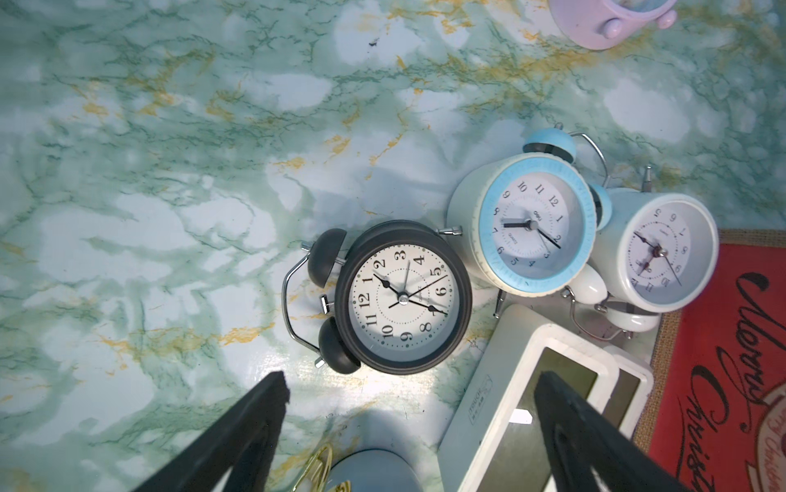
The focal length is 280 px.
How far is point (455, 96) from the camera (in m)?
0.203
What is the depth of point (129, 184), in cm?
17.6
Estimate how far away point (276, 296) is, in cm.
19.4
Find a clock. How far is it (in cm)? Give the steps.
Pixel: (522, 203)
Edges: (493, 162), (568, 282)
Size in the image = sqrt((568 - 493)**2 + (282 - 162)**2) = 142 px
Actual size ~ 8.2 cm
Depth = focal length * actual size / size in the image = 280 * 8.2 / 142 = 16.2 cm
